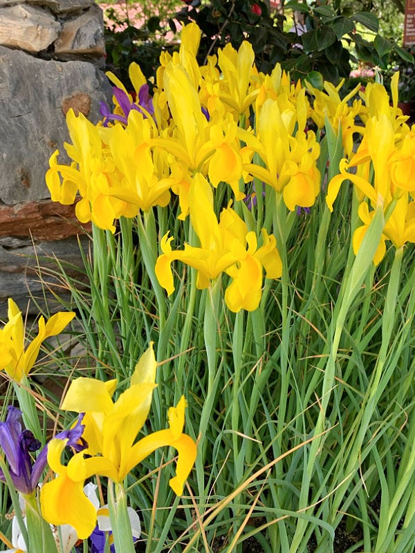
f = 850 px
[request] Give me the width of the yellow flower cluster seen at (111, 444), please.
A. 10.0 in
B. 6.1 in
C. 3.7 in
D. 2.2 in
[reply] C.
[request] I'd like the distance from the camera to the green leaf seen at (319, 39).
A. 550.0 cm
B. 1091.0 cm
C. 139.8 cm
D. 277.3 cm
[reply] C.
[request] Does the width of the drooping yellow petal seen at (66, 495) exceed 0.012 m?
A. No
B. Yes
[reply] B.
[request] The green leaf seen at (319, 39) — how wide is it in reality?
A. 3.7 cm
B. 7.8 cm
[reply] A.
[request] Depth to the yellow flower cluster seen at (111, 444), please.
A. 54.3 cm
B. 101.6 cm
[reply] A.
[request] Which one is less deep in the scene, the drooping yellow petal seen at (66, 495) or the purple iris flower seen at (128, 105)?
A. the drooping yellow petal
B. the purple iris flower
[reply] A.
